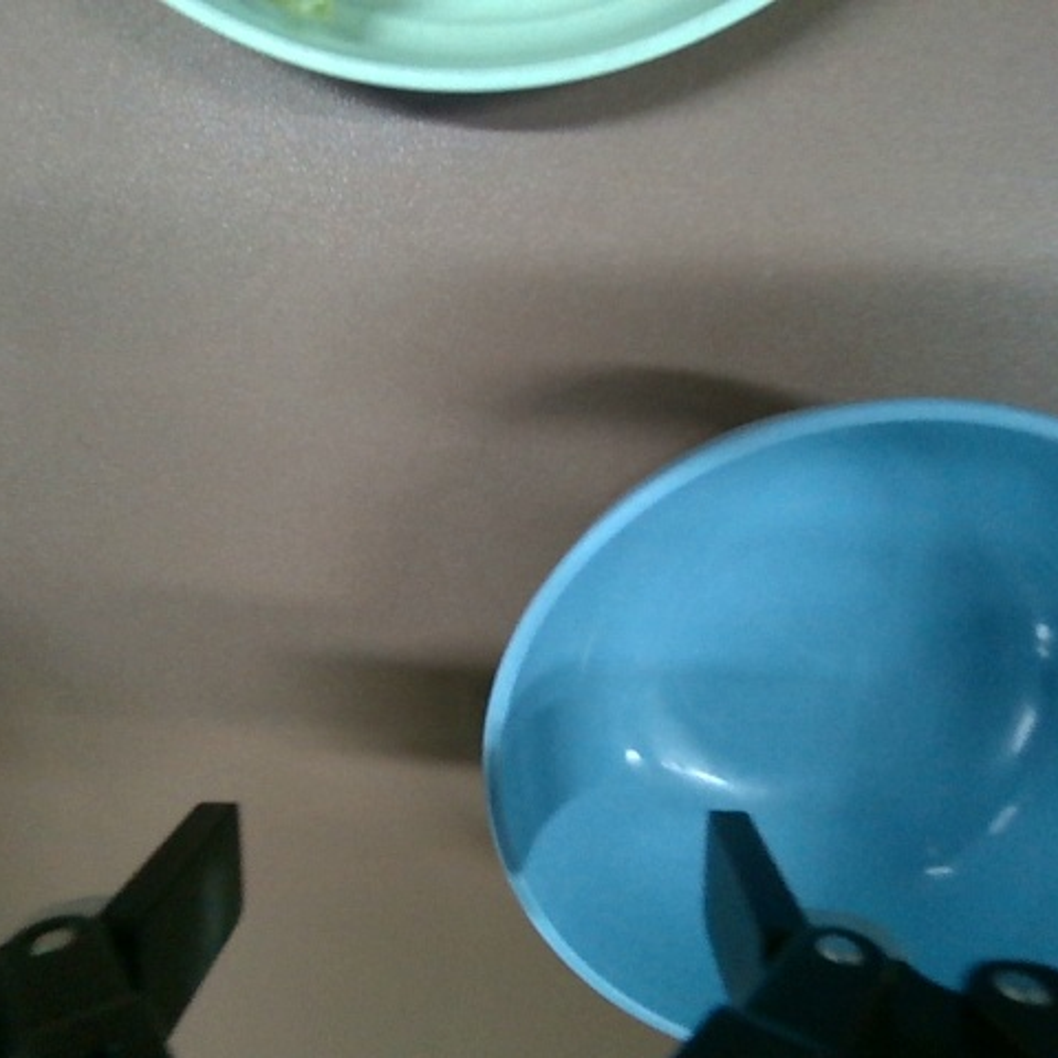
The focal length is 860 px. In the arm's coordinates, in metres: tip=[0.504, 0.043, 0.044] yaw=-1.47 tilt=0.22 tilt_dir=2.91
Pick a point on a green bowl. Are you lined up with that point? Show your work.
Green bowl: pixel (428, 45)
Spot straight below the gripper: (501, 724)
Gap right in the image ≈ -0.007 m
Gap up in the image ≈ 0.147 m
Image right, in the arm's axes = (cos(yaw), sin(yaw)) = (cos(-1.47), sin(-1.47)) = (0.101, -0.995)
Image up, in the arm's axes = (-sin(yaw), cos(yaw)) = (0.995, 0.101)
Move = gap right × image right + gap up × image up = -0.007 × (0.101, -0.995) + 0.147 × (0.995, 0.101) = (0.146, 0.022) m
Target = tip + move = (0.504, 0.043) + (0.146, 0.022) = (0.650, 0.065) m
Length of the move = √(0.146² + 0.022²) = 0.148 m
Lined up (within 0.02 m)? 0.148 ≥ 0.02, so no
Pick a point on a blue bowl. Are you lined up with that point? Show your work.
Blue bowl: pixel (913, 633)
Spot straight below the gripper: (501, 724)
Gap right in the image ≈ 0.093 m
Gap up in the image ≈ 0.031 m
Image right, in the arm's axes = (cos(yaw), sin(yaw)) = (cos(-1.47), sin(-1.47)) = (0.101, -0.995)
Image up, in the arm's axes = (-sin(yaw), cos(yaw)) = (0.995, 0.101)
Move = gap right × image right + gap up × image up = 0.093 × (0.101, -0.995) + 0.031 × (0.995, 0.101) = (0.040, -0.089) m
Target = tip + move = (0.504, 0.043) + (0.040, -0.089) = (0.544, -0.046) m
Length of the move = √(0.040² + (-0.089)²) = 0.098 m
Lined up (within 0.02 m)? 0.098 ≥ 0.02, so no
